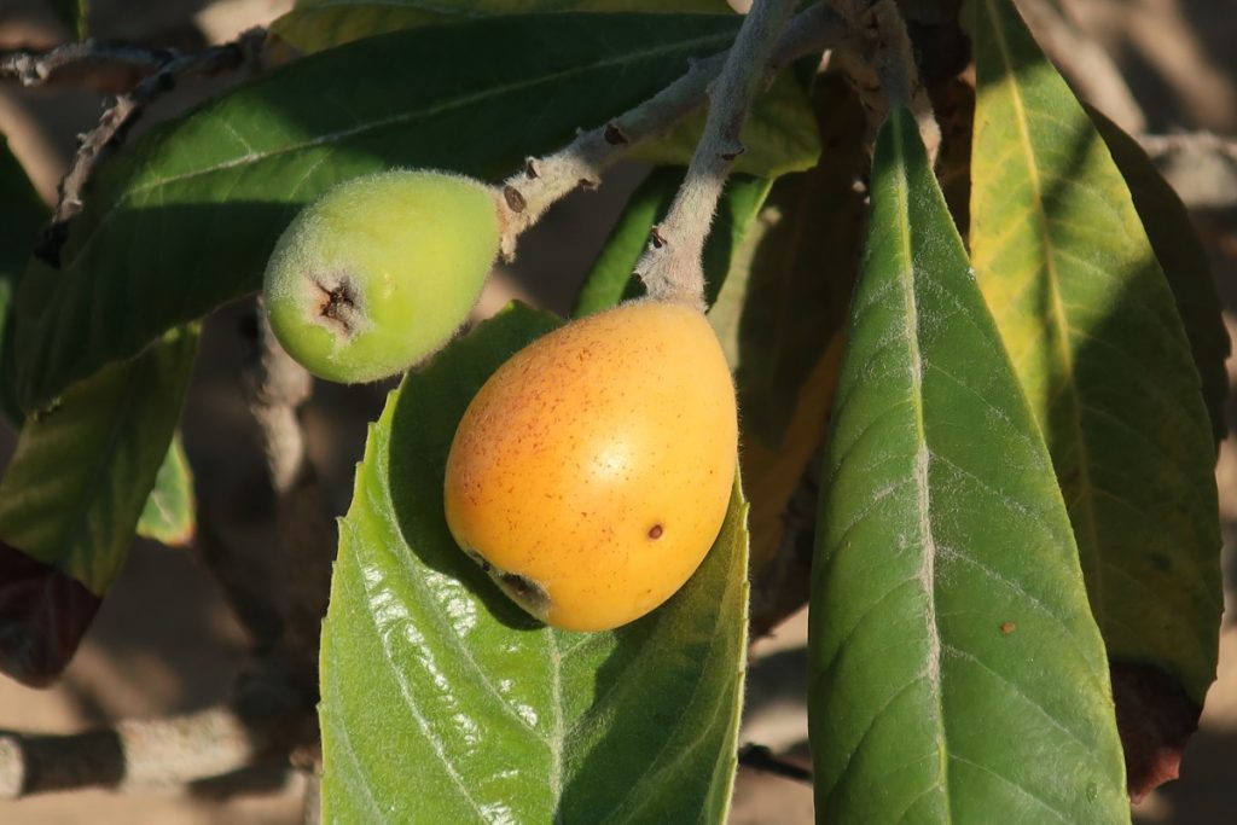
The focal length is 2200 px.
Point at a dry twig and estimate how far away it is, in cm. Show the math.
Location: (121, 105)
Edge pixels: (40, 247), (262, 29)
Span in pixels = √((262 - 40)² + (247 - 29)²) = 311 px
Actual span ≈ 5.0 cm
Distance from the camera = focal length · actual span / span in pixels = 2200 · 5.0 / 311 = 35.4 cm
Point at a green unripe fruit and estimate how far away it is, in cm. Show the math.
Location: (381, 271)
Edge pixels: (279, 343), (491, 192)
Span in pixels = √((491 - 279)² + (343 - 192)²) = 260 px
Actual span ≈ 3.0 cm
Distance from the camera = focal length · actual span / span in pixels = 2200 · 3.0 / 260 = 25.4 cm
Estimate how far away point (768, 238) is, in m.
0.38
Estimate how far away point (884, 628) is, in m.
0.27
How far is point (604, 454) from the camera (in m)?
0.25
